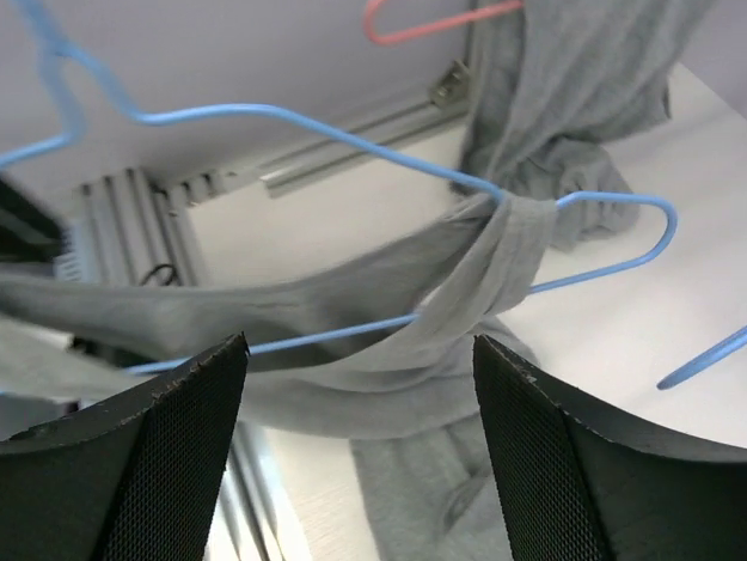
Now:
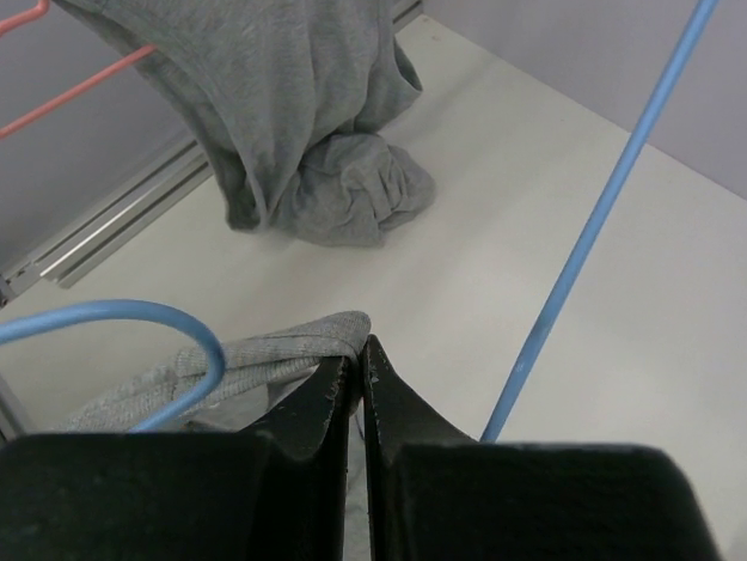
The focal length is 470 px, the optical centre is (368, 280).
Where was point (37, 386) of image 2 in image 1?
[227, 273]
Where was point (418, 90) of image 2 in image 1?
[667, 117]
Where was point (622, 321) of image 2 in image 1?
out of view
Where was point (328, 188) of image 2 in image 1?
[542, 183]
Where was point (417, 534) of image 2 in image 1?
on the gripper
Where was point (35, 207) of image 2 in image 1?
[264, 121]
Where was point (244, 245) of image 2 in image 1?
[438, 212]
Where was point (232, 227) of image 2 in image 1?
[450, 190]
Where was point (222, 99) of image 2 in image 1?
[532, 68]
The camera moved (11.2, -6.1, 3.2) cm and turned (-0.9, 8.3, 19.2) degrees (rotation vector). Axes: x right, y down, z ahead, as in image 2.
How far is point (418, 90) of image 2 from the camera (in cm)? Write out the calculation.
In image 1: (667, 117)
Lens distortion: small
Without the rotation = (667, 117) rotated by (0.9, -8.3, -19.2) degrees = (517, 47)
Parallax in x = 517 - 418 = 99 px
Pixels from centre = 517 - 368 = 149 px
Depth = (focal length · move right - pixels from centre · move ahead) / parallax = (470 · 11.2 - 149 · 3.2) / 99 = (5264 - 476.8) / 99 = 4787.2 / 99 = 48.4 cm
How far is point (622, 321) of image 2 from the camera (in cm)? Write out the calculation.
In image 1: out of view, so can't triangulate
Depth ≈ 47.2 cm
